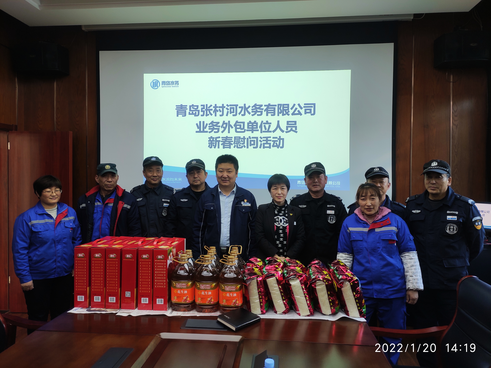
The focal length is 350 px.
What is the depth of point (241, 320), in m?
2.029
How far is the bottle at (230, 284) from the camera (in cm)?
222.2
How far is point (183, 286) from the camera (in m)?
2.177
